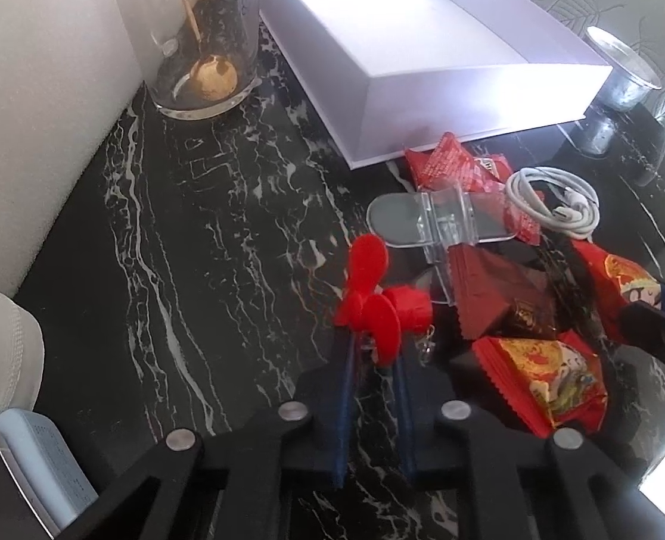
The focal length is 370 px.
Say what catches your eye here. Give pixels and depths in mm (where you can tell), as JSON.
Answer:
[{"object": "glass cup", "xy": [196, 24]}, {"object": "red mini fan", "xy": [380, 303], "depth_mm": 109}]

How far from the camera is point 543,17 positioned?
0.225 meters

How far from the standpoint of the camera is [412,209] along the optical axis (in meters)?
0.157

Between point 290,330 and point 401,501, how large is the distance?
3.34 inches

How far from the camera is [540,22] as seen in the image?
23.1 centimetres

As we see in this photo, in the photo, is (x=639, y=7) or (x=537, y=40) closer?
(x=537, y=40)

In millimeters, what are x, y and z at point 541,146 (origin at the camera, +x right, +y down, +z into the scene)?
(147, -86, 216)

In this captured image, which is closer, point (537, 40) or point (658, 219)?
point (658, 219)

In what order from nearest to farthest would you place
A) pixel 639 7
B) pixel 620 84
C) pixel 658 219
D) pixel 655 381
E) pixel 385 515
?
pixel 385 515
pixel 655 381
pixel 658 219
pixel 620 84
pixel 639 7

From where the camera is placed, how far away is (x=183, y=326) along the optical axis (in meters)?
0.149

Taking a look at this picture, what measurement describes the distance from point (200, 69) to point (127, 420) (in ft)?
0.579

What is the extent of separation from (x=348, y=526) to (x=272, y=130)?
8.06 inches

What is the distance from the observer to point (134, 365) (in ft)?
0.458

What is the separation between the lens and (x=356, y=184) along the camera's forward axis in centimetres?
18.7

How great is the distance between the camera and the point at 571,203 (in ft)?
0.575

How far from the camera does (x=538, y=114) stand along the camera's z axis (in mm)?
210

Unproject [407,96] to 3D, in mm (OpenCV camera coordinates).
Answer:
(35, -83, 158)

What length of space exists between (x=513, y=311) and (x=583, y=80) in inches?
7.60
